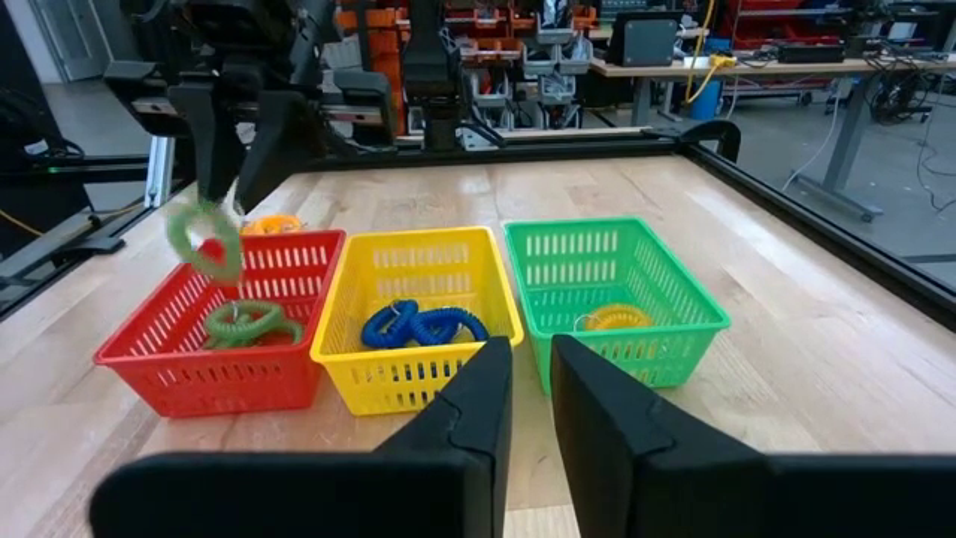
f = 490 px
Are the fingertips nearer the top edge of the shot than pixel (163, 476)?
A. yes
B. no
A
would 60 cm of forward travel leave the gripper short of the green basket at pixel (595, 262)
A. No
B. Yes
A
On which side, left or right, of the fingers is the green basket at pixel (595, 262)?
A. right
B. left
A
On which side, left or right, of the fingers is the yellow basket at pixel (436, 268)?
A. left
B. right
A
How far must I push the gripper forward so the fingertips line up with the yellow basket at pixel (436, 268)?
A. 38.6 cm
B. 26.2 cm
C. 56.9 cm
B
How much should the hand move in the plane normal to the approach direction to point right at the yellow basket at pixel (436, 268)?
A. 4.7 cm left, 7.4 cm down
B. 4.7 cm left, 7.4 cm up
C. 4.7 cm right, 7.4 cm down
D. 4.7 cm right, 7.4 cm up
A
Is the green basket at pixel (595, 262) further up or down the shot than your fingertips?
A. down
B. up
B
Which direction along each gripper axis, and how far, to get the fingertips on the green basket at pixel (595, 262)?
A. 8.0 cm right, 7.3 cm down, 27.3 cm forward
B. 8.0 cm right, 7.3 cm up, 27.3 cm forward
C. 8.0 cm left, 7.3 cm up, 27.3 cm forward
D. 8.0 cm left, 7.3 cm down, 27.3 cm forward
A
